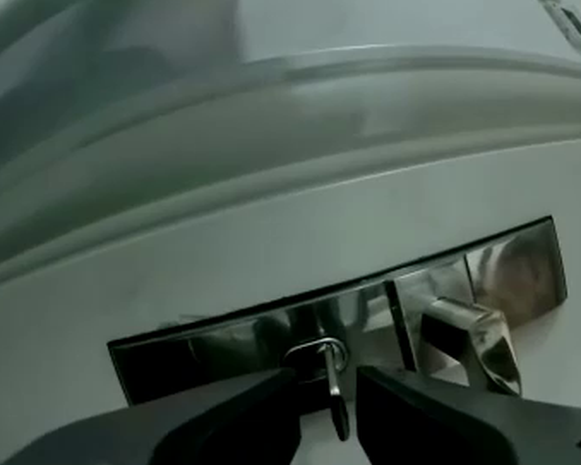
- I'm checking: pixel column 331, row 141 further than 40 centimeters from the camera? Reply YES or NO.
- NO
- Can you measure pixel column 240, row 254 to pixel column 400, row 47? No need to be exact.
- approx 21 centimeters
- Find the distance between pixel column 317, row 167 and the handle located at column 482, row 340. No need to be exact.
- Roughly 13 centimeters in a straight line.
